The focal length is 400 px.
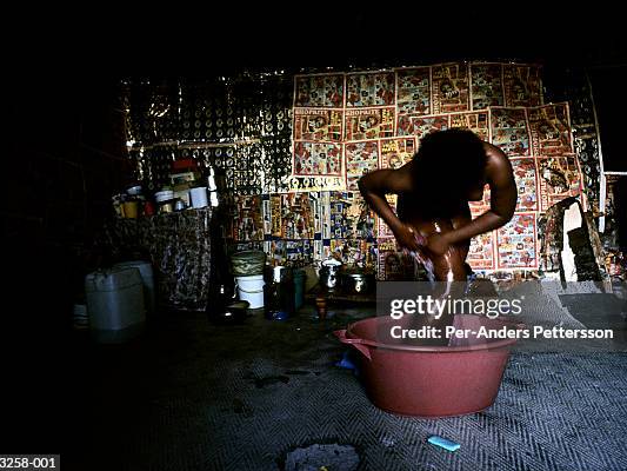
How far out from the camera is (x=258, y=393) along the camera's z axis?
2250mm

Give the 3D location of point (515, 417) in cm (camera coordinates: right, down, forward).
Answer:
(95, 85, 189)

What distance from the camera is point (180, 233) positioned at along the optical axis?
173 inches

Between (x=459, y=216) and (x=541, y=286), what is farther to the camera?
(x=541, y=286)

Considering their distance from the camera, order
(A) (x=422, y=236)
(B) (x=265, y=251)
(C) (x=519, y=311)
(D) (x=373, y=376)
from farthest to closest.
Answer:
(B) (x=265, y=251), (C) (x=519, y=311), (A) (x=422, y=236), (D) (x=373, y=376)

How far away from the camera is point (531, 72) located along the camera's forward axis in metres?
4.51

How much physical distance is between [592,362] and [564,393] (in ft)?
2.23

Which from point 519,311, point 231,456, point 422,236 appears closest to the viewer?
point 231,456

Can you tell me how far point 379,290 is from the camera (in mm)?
4758

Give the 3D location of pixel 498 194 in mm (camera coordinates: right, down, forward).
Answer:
(943, -208, 2054)

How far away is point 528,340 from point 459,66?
3.14 metres

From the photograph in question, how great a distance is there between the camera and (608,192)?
4.29 m

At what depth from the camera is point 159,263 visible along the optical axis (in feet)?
14.6

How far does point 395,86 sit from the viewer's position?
479 centimetres

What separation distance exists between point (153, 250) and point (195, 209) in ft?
2.30

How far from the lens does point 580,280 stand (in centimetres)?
393

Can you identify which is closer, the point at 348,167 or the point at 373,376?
the point at 373,376

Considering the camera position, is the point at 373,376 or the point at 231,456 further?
the point at 373,376

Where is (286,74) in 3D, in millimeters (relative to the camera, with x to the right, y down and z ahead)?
(-341, -2000, 4982)

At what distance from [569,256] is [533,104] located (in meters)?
1.73

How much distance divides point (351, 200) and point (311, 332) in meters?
1.94

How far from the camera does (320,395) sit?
220cm

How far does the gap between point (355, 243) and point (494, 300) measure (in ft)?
5.47
